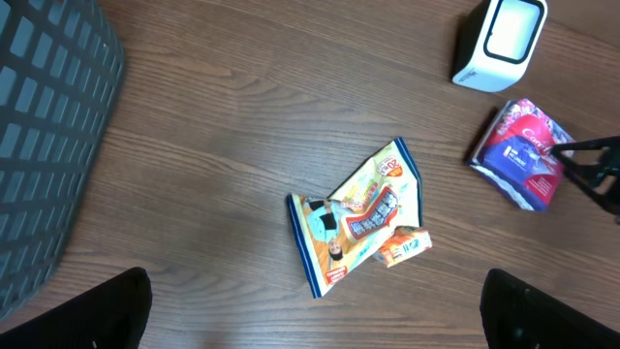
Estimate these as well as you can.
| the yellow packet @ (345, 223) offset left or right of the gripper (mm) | 45 to the right |
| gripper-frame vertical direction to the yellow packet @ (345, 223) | down |
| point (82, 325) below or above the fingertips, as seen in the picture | below |
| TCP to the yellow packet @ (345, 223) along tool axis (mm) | 278 |
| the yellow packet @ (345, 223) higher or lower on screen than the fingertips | higher |
